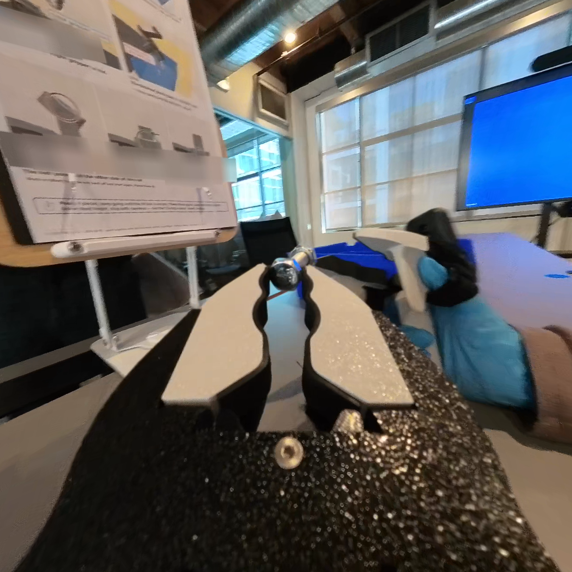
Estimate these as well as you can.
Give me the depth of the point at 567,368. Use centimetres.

16 centimetres

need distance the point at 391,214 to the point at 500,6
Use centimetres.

227 centimetres

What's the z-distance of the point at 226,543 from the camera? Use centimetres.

4 centimetres

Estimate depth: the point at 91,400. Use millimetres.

253 millimetres

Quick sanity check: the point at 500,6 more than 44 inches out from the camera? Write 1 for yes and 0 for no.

1

